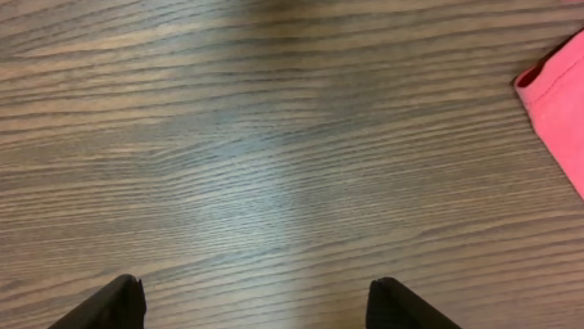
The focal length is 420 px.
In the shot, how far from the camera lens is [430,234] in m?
0.300

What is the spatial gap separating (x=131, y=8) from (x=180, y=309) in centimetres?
22.7

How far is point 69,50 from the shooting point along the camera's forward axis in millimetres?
219

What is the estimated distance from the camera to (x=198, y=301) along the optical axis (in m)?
0.322

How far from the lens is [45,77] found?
22.5cm

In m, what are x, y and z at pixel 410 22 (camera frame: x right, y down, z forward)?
(0.062, -0.076, 0.225)

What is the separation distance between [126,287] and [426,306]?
58 mm

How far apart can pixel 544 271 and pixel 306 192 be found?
0.191 metres

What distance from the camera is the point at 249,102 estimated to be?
241 mm

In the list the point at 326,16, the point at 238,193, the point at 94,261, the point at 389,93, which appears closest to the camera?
the point at 326,16

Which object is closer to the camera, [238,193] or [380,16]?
[380,16]

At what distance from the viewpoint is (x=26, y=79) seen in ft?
0.737

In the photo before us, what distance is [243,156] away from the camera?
259 mm

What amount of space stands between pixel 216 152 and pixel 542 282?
261mm

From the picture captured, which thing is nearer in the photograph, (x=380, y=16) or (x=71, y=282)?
(x=380, y=16)

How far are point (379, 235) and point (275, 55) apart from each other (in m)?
0.147

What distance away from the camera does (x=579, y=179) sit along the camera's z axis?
0.278 m

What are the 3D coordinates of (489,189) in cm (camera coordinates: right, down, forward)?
(12.8, 1.6, 28.3)

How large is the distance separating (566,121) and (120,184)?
27.6 cm

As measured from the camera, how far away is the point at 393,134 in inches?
10.17

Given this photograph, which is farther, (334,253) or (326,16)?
(334,253)

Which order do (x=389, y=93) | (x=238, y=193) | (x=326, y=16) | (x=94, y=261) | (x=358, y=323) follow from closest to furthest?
(x=326, y=16), (x=389, y=93), (x=238, y=193), (x=94, y=261), (x=358, y=323)

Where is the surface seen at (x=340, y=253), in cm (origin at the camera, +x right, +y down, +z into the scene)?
(3.4, 6.3, 30.5)
